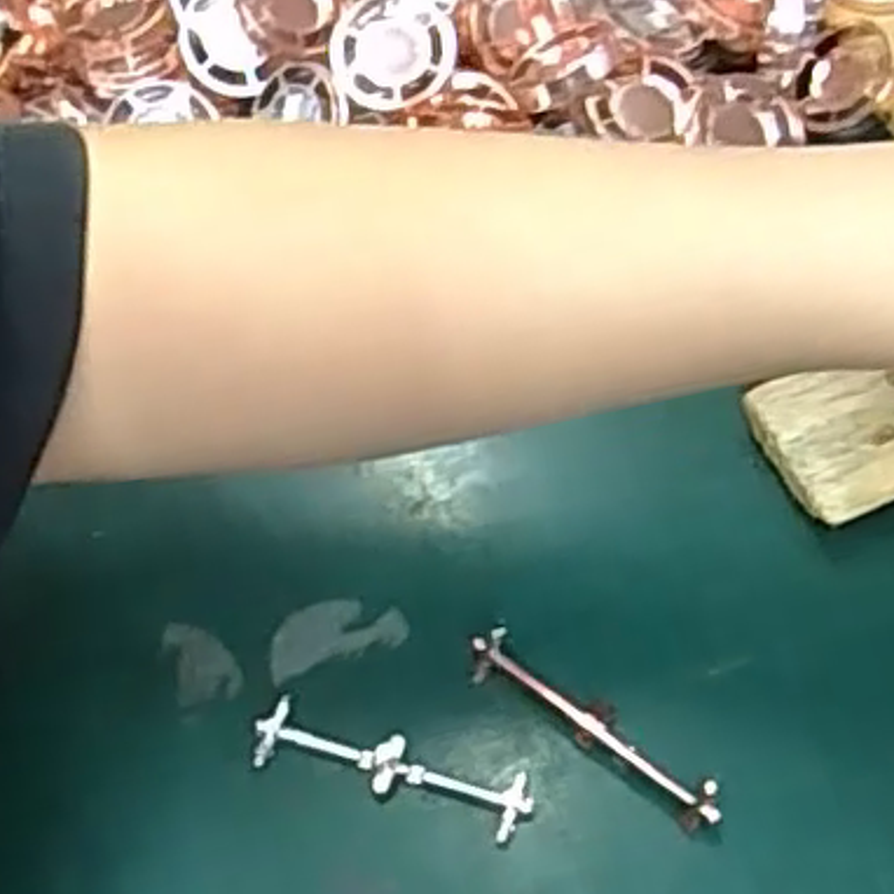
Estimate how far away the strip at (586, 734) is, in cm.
33.0
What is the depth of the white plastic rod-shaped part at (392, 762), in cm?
33.2
